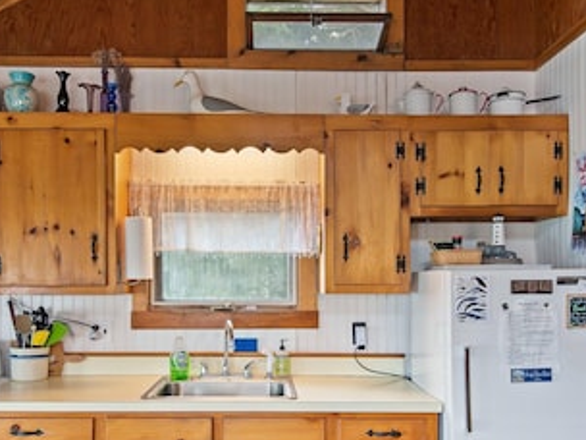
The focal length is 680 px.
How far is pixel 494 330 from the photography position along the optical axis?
260 cm

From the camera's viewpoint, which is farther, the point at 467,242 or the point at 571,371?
the point at 467,242

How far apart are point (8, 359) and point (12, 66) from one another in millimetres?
1456

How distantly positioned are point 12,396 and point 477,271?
1977 millimetres

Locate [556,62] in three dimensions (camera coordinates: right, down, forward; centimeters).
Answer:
(125, -74, 325)

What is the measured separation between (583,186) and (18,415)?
2.52 meters

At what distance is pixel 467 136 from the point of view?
3083 millimetres

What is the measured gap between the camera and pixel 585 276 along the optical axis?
8.50 feet

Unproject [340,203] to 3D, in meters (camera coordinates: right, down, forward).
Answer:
(0.21, -0.07, 3.07)

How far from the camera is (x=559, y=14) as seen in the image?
3191 mm

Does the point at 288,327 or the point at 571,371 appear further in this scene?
the point at 288,327

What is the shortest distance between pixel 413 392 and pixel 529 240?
1.08m

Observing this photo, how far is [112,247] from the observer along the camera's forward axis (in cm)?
310

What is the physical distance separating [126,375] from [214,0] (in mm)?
1907

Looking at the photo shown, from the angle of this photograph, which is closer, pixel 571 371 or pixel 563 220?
pixel 571 371

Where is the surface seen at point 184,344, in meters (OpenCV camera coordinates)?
(-0.54, 0.62, 3.35)

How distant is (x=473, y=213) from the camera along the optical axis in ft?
10.2

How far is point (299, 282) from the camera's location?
340 cm

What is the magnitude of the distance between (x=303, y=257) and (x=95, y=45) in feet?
4.82

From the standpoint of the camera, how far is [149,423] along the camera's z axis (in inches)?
105

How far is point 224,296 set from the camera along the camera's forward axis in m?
3.45
